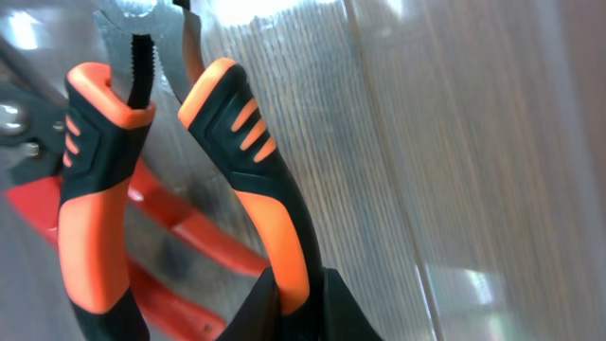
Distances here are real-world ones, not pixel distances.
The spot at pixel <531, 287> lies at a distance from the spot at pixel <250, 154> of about 156 millimetres.
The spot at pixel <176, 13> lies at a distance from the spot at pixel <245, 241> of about 98 millimetres.
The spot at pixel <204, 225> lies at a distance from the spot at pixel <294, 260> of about 58 millimetres.
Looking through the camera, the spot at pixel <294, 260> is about 75 millimetres away.
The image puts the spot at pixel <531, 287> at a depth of 145 millimetres.
